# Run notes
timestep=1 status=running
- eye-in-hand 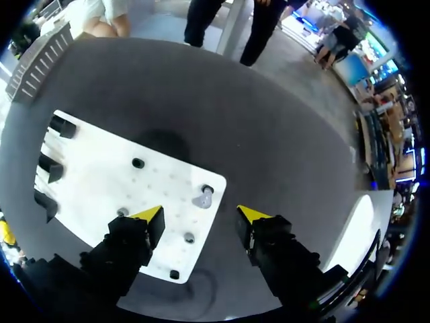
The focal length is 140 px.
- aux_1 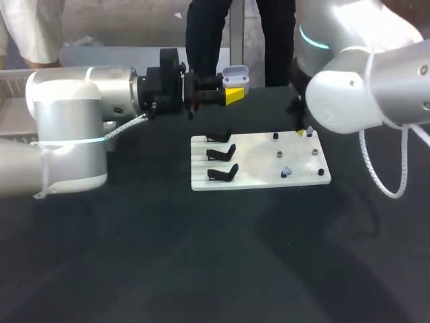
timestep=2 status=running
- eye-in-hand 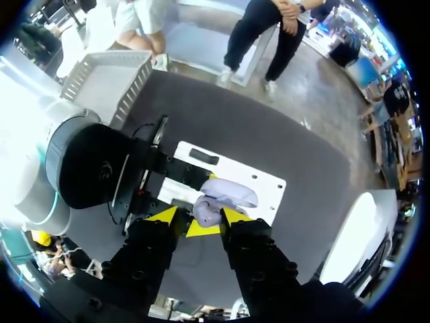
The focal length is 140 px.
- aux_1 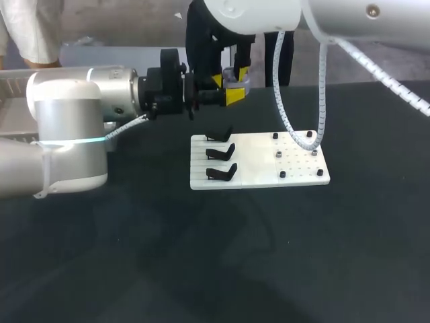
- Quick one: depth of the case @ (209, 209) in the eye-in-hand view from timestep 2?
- 111 mm
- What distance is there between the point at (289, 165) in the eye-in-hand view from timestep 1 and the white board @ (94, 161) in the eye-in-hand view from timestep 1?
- 255 mm
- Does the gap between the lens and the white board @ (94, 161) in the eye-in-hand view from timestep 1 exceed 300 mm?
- No
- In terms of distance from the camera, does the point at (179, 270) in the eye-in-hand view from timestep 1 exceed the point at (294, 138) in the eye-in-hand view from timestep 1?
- No
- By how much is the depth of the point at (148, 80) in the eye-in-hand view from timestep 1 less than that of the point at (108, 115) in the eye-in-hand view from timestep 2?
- 178 mm
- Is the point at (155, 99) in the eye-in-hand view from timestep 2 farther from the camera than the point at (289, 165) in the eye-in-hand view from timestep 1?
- Yes
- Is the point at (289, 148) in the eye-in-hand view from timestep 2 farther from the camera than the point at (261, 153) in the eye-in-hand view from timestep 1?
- Yes
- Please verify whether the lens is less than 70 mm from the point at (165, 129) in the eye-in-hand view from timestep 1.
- No
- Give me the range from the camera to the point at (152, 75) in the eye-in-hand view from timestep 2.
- 349 mm
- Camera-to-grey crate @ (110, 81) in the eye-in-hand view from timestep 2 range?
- 348 mm
